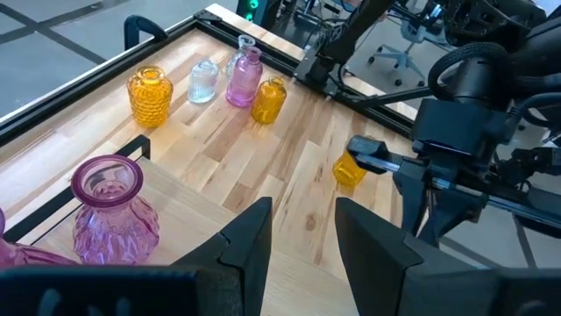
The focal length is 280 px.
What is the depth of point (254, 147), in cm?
58.0
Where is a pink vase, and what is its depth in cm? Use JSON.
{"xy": [116, 228], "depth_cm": 18.8}
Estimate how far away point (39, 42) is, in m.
1.733
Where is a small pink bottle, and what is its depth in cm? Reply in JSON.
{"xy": [248, 69], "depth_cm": 58.5}
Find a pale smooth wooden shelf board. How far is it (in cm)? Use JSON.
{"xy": [304, 290], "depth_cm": 28.2}
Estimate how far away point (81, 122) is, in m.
0.479
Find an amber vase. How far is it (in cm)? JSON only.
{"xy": [149, 86], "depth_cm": 46.5}
